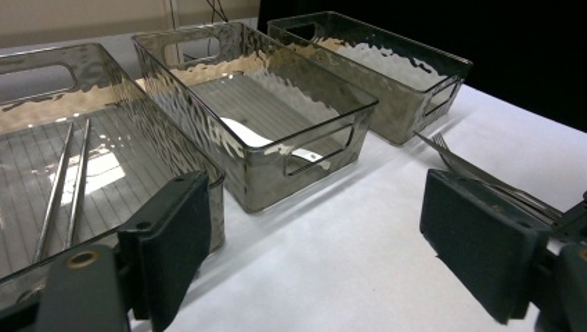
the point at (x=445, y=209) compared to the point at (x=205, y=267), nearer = point at (x=445, y=209)
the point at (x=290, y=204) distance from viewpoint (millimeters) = 285
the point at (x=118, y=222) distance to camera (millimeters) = 246
